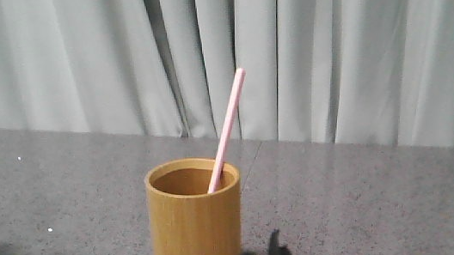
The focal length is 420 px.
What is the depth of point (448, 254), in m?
0.477
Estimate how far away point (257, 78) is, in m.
0.767
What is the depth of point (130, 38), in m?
0.791
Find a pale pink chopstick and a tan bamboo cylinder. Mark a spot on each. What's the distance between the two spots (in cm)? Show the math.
Pale pink chopstick: pixel (227, 130), depth ≈ 37.5 cm
Tan bamboo cylinder: pixel (193, 239), depth ≈ 34.7 cm
Offset across the image ≈ 9.5 cm
Depth offset = 37.5 − 34.7 = 2.8 cm
Straight-line distance = √(offset across the image² + depth offset²) = √(9.5² + 2.8²) = 9.9 cm
